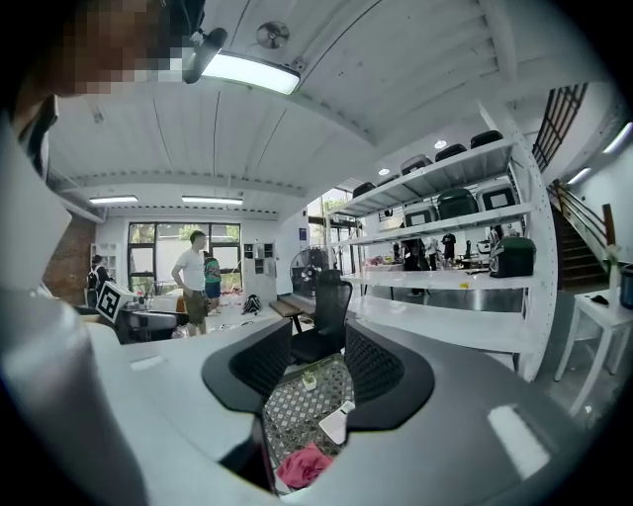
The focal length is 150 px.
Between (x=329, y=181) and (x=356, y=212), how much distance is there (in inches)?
42.69

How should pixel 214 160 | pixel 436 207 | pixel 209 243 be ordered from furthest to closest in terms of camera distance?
pixel 209 243, pixel 214 160, pixel 436 207

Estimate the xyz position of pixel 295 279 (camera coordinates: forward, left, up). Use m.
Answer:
(4.571, 0.712, -0.995)

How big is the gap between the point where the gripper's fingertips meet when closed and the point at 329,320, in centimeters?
151.7

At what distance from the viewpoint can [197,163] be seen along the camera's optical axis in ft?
5.80

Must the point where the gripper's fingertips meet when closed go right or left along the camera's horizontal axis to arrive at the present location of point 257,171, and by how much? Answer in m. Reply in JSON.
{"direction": "left", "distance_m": 1.059}

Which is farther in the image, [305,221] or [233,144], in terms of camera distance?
[305,221]

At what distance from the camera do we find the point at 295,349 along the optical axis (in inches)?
47.02

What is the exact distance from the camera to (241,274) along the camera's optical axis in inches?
171.12

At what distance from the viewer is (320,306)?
1598mm

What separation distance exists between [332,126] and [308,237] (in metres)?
4.07

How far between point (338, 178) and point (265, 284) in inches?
133.78

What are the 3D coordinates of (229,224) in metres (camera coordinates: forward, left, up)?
(4.278, 2.778, 0.716)

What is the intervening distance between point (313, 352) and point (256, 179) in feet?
9.51

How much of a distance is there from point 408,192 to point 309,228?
424.6 centimetres

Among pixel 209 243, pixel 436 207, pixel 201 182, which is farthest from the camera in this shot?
pixel 209 243

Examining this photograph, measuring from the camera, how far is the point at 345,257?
6477mm

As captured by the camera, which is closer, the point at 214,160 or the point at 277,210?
the point at 214,160

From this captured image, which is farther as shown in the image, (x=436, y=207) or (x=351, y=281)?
(x=351, y=281)

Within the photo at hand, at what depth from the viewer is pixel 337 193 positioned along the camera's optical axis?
705.1 cm

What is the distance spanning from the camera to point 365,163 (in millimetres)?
1990

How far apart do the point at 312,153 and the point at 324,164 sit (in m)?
0.37

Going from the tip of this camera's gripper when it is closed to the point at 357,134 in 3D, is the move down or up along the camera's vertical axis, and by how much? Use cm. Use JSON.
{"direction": "up", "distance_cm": 141.5}

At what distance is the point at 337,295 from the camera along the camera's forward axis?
4.961 ft

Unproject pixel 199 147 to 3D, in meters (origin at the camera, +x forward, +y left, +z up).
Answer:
(1.482, 1.623, 1.367)

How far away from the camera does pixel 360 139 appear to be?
157.5 cm

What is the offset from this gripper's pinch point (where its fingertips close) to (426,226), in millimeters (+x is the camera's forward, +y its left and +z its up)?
(800, -772, 199)
